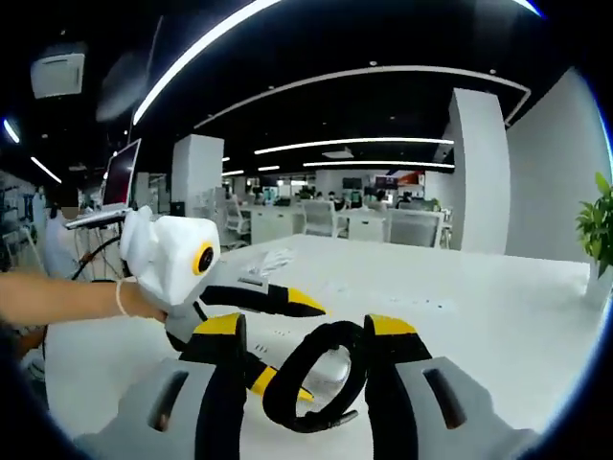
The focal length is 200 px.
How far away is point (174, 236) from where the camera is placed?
4.93 inches

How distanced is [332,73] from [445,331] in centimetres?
307.6

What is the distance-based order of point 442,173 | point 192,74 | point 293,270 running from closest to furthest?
point 293,270 → point 192,74 → point 442,173

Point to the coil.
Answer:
[311, 388]

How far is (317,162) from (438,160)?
3123 millimetres

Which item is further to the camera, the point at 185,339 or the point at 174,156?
the point at 174,156

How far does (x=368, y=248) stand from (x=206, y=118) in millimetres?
4274

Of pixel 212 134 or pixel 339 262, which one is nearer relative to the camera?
pixel 339 262

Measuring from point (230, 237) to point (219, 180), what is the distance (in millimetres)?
1734

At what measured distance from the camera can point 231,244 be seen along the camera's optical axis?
359.6cm

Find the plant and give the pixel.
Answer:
(601, 220)

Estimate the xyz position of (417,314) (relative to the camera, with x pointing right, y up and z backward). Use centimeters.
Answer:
(21.2, -16.2, -31.8)

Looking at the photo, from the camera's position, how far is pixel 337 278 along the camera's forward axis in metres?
0.517

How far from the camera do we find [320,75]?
7.500 feet

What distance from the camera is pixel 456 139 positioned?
207.2 centimetres

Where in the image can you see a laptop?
[120,177]

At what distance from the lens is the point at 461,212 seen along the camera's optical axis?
2071 mm

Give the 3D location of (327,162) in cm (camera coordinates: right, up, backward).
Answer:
(53.4, 165.7, -479.7)

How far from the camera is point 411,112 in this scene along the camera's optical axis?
289.1cm

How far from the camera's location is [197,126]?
12.312 ft
